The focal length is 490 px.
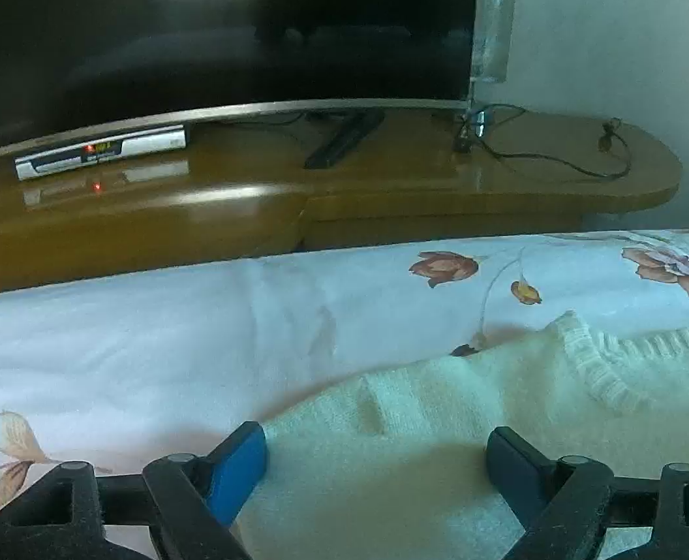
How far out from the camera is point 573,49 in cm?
83.8

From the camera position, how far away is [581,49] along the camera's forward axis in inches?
33.02

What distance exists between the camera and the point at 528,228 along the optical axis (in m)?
0.570

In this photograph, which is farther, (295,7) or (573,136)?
(573,136)

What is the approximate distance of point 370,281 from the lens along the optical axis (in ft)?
0.727

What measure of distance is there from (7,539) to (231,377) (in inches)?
4.41

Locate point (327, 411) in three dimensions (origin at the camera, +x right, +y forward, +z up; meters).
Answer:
(-0.006, 0.150, -0.041)

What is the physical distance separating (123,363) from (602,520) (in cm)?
16.7

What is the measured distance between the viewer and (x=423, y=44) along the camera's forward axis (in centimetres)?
58.9

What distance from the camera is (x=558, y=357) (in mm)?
169

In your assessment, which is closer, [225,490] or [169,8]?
[225,490]

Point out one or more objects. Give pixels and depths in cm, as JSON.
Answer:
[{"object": "bedsheet", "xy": [117, 339], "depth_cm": 18.5}, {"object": "white sweater", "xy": [508, 411], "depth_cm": 14.9}]

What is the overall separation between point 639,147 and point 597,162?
0.622 feet

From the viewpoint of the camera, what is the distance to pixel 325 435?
0.142m

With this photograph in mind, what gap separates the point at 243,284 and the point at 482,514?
14.8cm

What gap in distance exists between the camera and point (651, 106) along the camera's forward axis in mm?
910

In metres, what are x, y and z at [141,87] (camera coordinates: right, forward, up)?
(-0.266, 0.568, 0.255)
